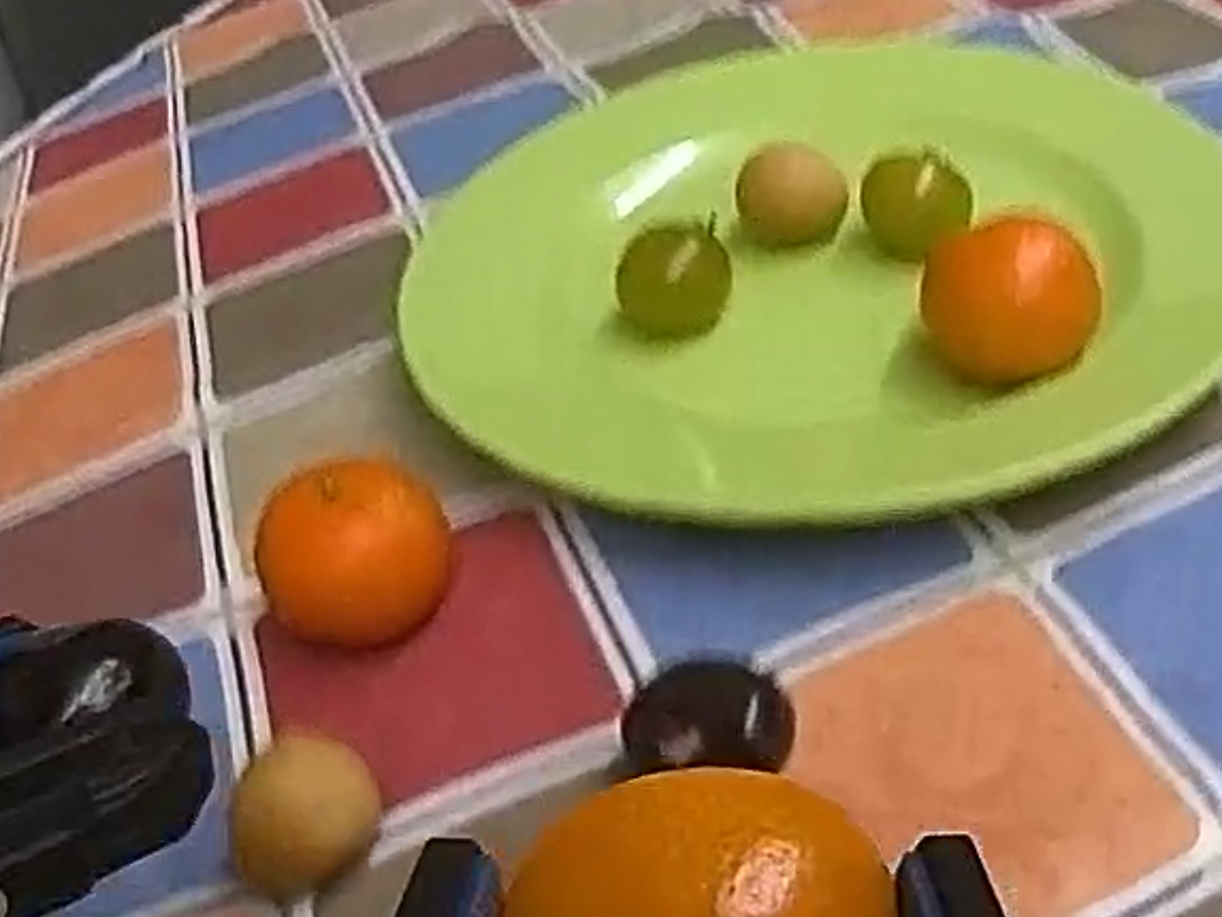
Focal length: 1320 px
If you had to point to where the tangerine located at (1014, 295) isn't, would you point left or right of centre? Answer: Left
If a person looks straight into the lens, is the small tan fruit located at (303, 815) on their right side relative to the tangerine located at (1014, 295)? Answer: Yes
